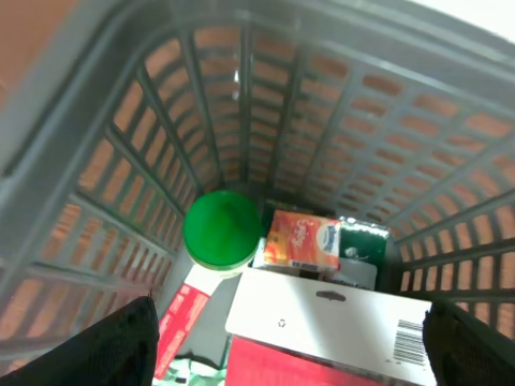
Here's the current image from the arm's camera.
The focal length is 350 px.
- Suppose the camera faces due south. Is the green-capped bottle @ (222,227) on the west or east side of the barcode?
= east
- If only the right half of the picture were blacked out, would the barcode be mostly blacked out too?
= yes
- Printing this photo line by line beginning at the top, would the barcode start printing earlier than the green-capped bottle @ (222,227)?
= no
